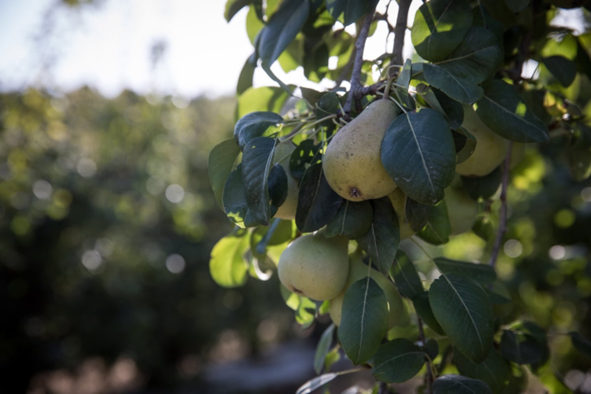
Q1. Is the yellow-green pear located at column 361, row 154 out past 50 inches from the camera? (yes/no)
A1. No.

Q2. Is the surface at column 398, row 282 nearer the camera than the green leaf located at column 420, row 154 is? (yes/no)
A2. No.

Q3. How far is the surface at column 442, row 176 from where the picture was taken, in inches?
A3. About 21.0 inches.

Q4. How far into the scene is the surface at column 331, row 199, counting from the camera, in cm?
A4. About 61.7 centimetres.

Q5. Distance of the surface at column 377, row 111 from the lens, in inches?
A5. About 22.8 inches.

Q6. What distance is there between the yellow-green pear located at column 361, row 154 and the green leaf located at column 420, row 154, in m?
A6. About 0.051 metres.

